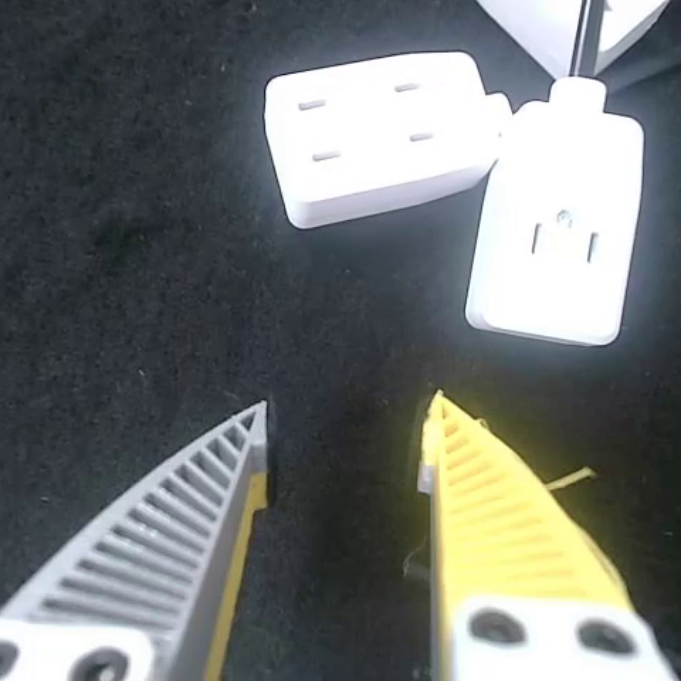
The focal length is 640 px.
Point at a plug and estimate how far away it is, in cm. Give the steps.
Position in the image: (378, 135)
Opposite edges: (272, 157), (508, 106)
Size in the image = √((508 - 272)² + (157 - 106)²) = 241 px
True size ≈ 5.2 cm
Depth = focal length × true size / size in the image = 640 × 5.2 / 241 = 13.8 cm
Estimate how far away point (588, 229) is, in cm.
13.3
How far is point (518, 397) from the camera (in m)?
0.15
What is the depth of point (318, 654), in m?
0.14
